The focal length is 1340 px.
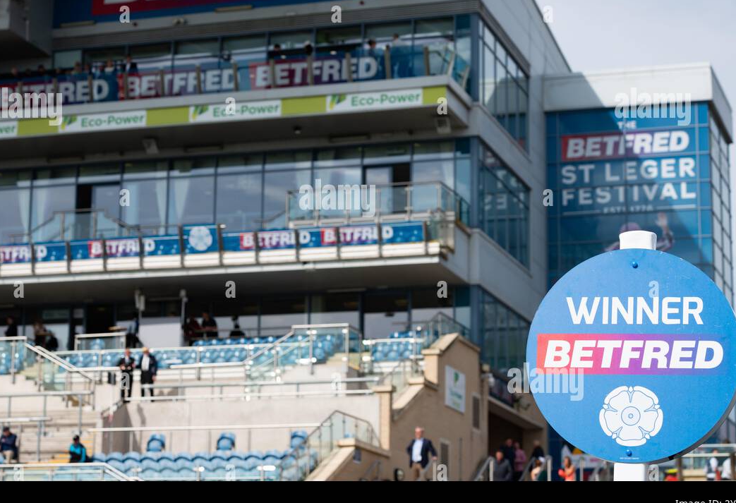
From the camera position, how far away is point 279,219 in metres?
38.8

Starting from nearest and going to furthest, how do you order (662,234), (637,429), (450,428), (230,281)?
(637,429), (450,428), (230,281), (662,234)

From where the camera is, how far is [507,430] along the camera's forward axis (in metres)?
42.5

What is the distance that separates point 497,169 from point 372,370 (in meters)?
12.6

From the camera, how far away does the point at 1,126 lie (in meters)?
41.2

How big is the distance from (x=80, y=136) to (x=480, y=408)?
1513 centimetres

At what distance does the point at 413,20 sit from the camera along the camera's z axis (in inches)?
1605

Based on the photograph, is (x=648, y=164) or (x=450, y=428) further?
(x=648, y=164)

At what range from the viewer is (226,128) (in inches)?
1589

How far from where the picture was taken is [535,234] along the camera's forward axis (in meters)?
47.2

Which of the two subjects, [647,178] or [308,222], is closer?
[308,222]

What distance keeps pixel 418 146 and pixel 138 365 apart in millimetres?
11674

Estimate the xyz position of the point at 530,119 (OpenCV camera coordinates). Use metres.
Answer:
(5.74, -4.67, 47.61)

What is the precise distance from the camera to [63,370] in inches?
1255

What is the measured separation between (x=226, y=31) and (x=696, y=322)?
128ft

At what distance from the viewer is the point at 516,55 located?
148 feet

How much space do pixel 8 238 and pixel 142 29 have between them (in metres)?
7.91

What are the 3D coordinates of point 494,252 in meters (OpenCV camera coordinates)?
(3.86, 0.02, 41.17)

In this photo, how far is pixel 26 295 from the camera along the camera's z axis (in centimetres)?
4213

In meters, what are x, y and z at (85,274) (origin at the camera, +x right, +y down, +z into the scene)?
(-8.30, 0.67, 39.37)

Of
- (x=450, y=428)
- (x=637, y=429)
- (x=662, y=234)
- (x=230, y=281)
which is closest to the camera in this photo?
(x=637, y=429)

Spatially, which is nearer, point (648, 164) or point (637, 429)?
point (637, 429)

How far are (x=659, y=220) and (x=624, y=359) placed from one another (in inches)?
1789
